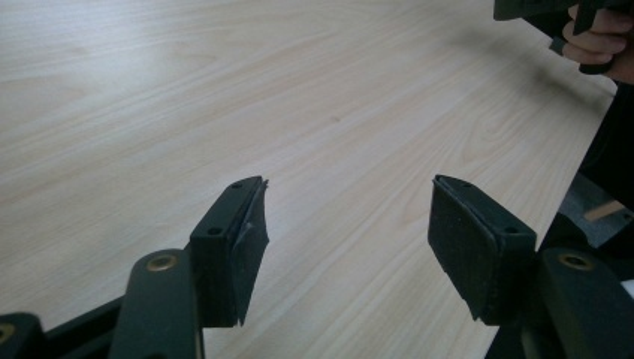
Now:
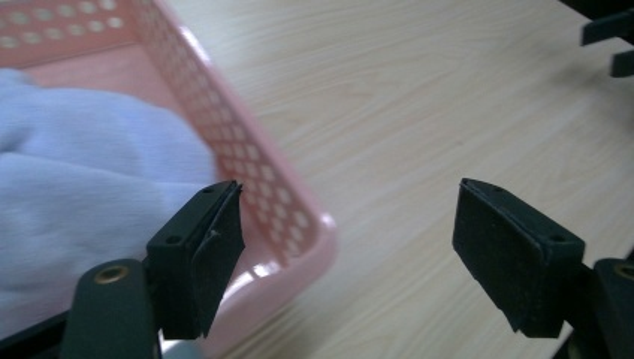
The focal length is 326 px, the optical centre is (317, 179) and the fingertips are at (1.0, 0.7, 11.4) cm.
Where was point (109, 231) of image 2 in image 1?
out of view
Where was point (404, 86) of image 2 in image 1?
[267, 47]
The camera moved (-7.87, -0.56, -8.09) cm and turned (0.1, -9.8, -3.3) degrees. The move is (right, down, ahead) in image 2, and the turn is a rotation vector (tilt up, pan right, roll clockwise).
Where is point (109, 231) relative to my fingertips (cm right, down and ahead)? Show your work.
In image 1: out of view, so can't triangulate
Depth by eye ≈ 15.6 cm
Right of the camera = (x - centre x) × depth / focal length = (109 - 317) × 15.6 / 326 = -10.0 cm
Down from the camera = (y - centre y) × depth / focal length = (231 - 179) × 15.6 / 326 = 2.5 cm
From the fingertips = (right, down, depth) - fingertips = (-10.0, 2.5, 15.6) - (1.0, 0.7, 11.4) = (-11.0, 1.8, 4.2) cm
Between the fingers? no
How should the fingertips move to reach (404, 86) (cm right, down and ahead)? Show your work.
In image 1: (267, 47)
Lens distortion: small
With the camera's turn undone = (267, 47) rotated by (-0.1, 9.8, 3.3) degrees = (331, 48)
Shift in x = 331 - 404 = -73 px
Pixels from centre = 331 - 317 = 14 px
Depth = (focal length × move right - pixels from centre × move ahead) / shift = (326 × (-7.87) - 14 × (-8.09)) / (-73) = (-2565.62 - (-113.26)) / (-73) = -2452.36 / (-73) = 33.6 cm
Right of the camera ≈ 9.1 cm
Down from the camera ≈ -9.8 cm
From the fingertips = (right, down, depth) - fingertips = (9.1, -9.8, 33.6) - (1.0, 0.7, 11.4) = (8.1, -10.5, 22.2) cm
Between the fingers? no
